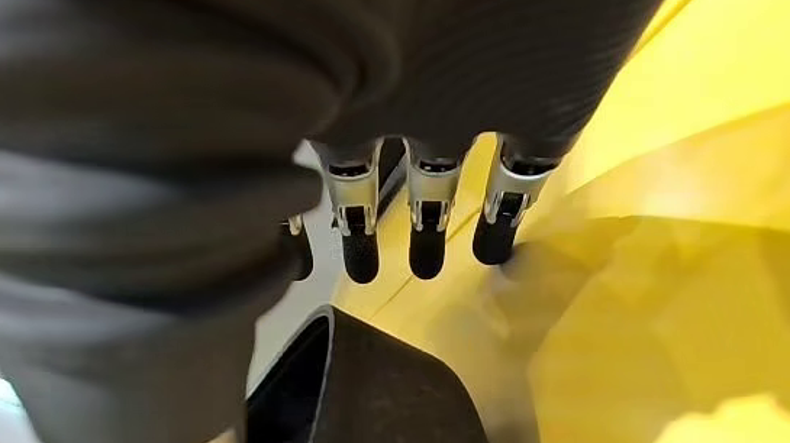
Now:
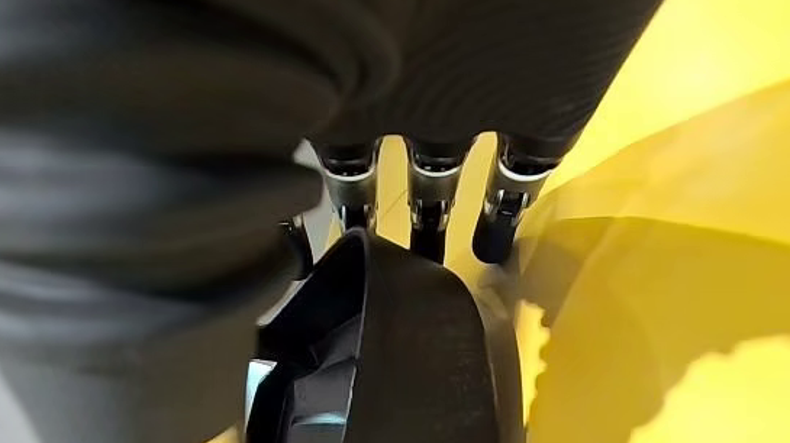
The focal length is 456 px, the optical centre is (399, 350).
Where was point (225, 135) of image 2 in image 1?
on the gripper
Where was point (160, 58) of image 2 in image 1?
on the gripper
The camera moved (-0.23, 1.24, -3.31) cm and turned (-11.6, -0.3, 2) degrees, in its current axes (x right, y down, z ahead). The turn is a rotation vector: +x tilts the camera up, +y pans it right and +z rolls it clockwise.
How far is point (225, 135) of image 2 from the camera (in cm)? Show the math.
Same point in image 1: it moves with the camera, so can't triangulate
Depth ≈ 4.4 cm
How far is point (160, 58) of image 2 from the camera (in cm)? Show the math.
Same point in image 1: it moves with the camera, so can't triangulate
Depth ≈ 3.6 cm
